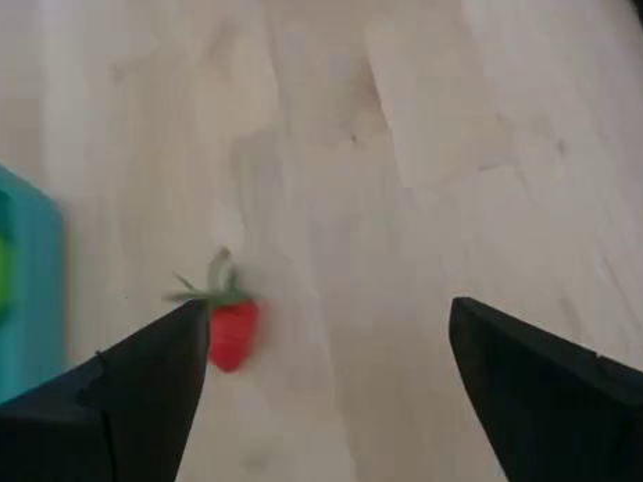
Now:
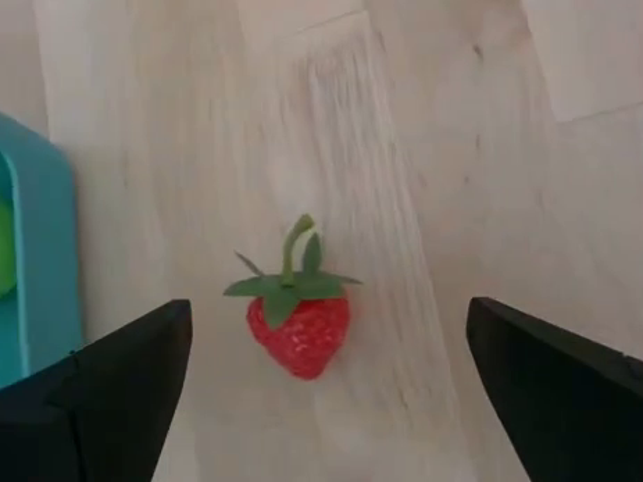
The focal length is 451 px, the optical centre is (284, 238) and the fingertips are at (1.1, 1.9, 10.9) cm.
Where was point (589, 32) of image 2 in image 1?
[425, 128]
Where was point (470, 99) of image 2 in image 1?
[348, 171]
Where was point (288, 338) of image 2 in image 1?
[212, 338]
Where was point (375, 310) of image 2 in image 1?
[280, 320]
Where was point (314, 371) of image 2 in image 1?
[233, 366]
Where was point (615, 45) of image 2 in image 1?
[442, 137]
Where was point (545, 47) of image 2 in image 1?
[397, 137]
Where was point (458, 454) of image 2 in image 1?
[338, 431]
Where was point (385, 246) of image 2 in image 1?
[288, 273]
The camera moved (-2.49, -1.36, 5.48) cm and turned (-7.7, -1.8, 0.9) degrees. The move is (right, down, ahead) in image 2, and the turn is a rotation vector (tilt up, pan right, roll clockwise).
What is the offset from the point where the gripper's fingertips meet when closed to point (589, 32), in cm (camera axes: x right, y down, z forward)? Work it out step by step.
Match in image 1: (425, 128)
Lens distortion: small
With the camera's turn undone = (425, 128) rotated by (7.7, 1.8, -0.9) degrees = (445, 57)
Parallax in x = 445 − 589 = -144 px
Pixels from centre = 445 − 284 = 161 px
Depth = (focal length × move right − pixels from centre × move ahead) ÷ parallax = (451 × (-2.49) − 161 × 5.48) ÷ (-144) = (-1122.99 − 882.28) ÷ (-144) = -2005.27 ÷ (-144) = 13.9 cm
Right of the camera = (x − centre x) × depth ÷ focal length = (589 − 284) × 13.9 ÷ 451 = 9.4 cm
Down from the camera = (y − centre y) × depth ÷ focal length = (32 − 238) × 13.9 ÷ 451 = -6.3 cm
From the fingertips = (right, down, depth) − fingertips = (9.4, -6.3, 13.9) − (1.1, 1.9, 10.9) = (8.3, -8.2, 3.0) cm
Is that point where the fingertips would close? no
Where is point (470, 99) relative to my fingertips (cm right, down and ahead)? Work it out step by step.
Match in image 1: (348, 171)
Lens distortion: small
With the camera's turn undone = (348, 171) rotated by (7.7, 1.8, -0.9) degrees = (363, 106)
Parallax in x = 363 − 470 = -107 px
Pixels from centre = 363 − 284 = 79 px
Depth = (focal length × move right − pixels from centre × move ahead) ÷ parallax = (451 × (-2.49) − 79 × 5.48) ÷ (-107) = (-1122.99 − 432.92) ÷ (-107) = -1555.91 ÷ (-107) = 14.5 cm
Right of the camera = (x − centre x) × depth ÷ focal length = (470 − 284) × 14.5 ÷ 451 = 6.0 cm
Down from the camera = (y − centre y) × depth ÷ focal length = (99 − 238) × 14.5 ÷ 451 = -4.5 cm
From the fingertips = (right, down, depth) − fingertips = (6.0, -4.5, 14.5) − (1.1, 1.9, 10.9) = (4.9, -6.4, 3.6) cm
Is that point where the fingertips would close? no
